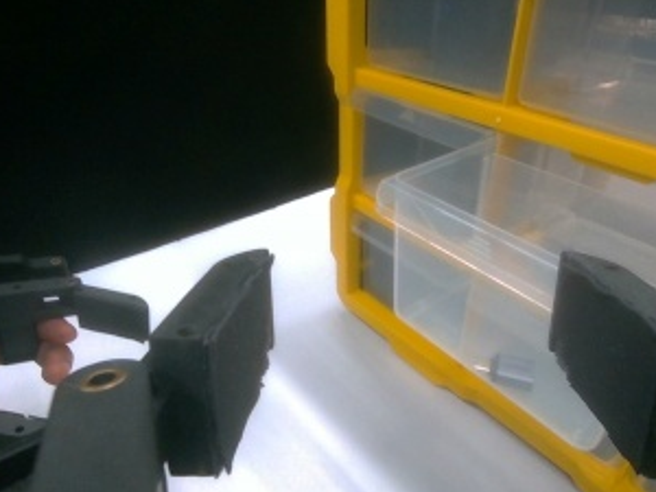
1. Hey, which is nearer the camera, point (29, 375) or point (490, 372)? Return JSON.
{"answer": "point (490, 372)"}
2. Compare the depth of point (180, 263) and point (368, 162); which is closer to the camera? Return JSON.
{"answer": "point (368, 162)"}
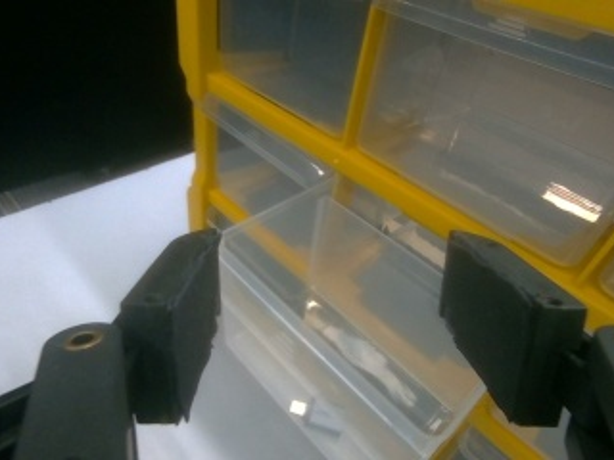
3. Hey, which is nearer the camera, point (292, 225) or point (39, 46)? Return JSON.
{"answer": "point (292, 225)"}
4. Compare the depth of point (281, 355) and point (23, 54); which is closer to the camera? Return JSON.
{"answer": "point (281, 355)"}
